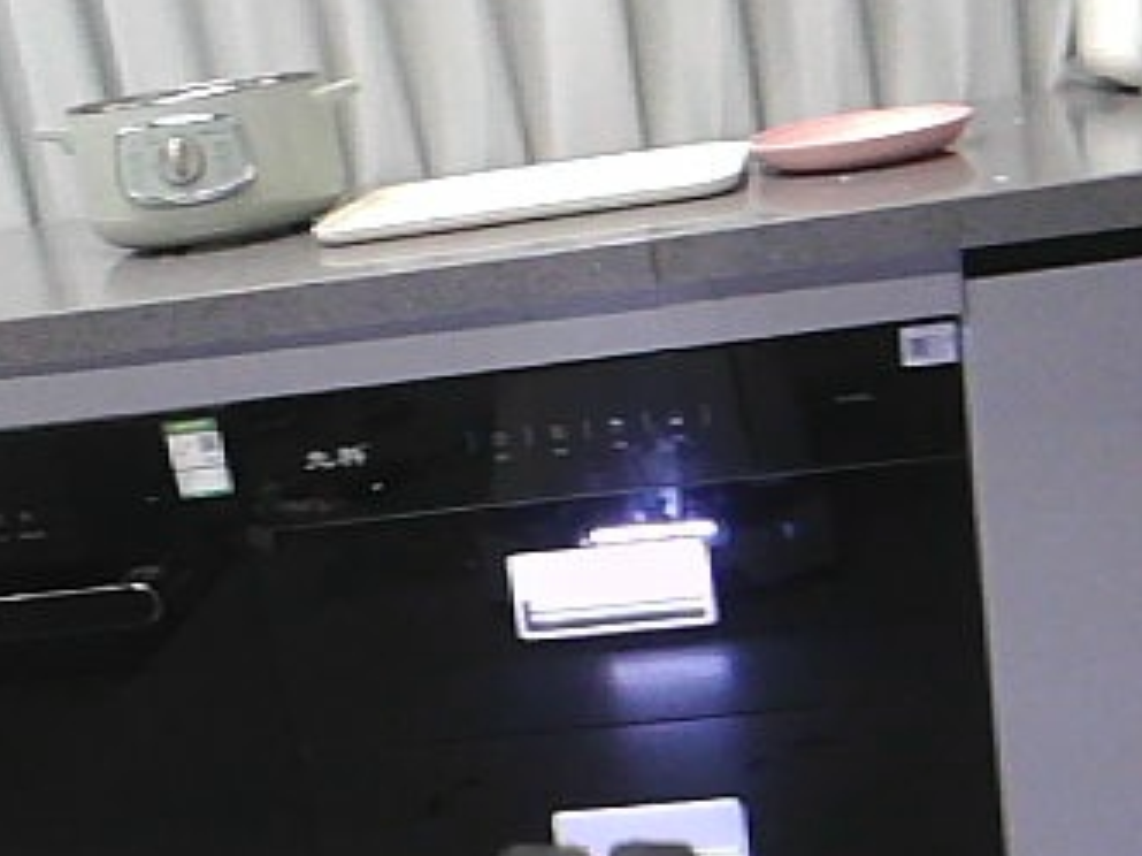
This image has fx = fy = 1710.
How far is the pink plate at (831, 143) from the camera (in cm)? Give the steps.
Real size ≈ 17.6 cm
Edges: (757, 156), (965, 122)
Size in the image = √((965 - 757)² + (156 - 122)²) = 211 px
Distance = focal length × real size / size in the image = 1710 × 17.6 / 211 = 142.6 cm
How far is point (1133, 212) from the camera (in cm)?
123.4
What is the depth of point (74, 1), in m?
1.907
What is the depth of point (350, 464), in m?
1.377
